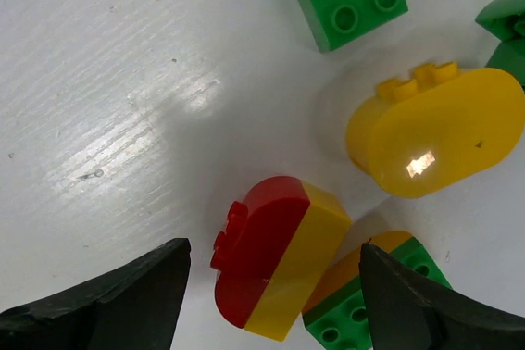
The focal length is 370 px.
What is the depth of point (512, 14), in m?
0.13
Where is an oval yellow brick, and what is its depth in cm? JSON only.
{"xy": [431, 129], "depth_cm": 13.3}
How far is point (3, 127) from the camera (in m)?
0.14
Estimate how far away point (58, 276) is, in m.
0.17
